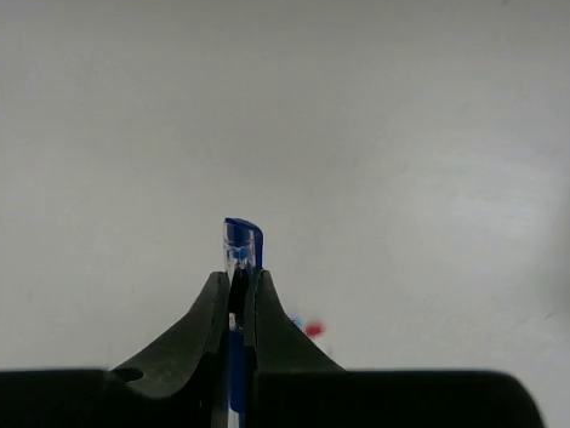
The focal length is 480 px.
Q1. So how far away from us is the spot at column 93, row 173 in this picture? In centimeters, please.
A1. 34.5

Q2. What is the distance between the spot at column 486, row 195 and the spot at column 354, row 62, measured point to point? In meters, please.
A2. 0.121

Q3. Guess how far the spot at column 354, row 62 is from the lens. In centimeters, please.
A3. 32.2

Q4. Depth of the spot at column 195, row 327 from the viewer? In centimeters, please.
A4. 9.6

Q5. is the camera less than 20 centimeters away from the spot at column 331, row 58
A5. no

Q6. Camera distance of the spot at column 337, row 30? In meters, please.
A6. 0.326

